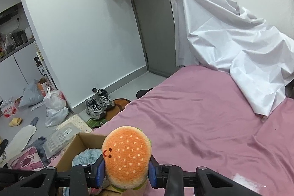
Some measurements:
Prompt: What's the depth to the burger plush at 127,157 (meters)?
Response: The burger plush at 127,157 sits about 0.119 m away.

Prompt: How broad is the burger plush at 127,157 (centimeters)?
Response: 3.7 cm wide.

